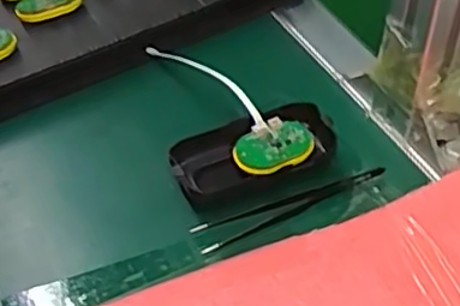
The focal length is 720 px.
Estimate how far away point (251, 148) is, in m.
0.519
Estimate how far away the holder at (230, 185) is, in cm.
48.7
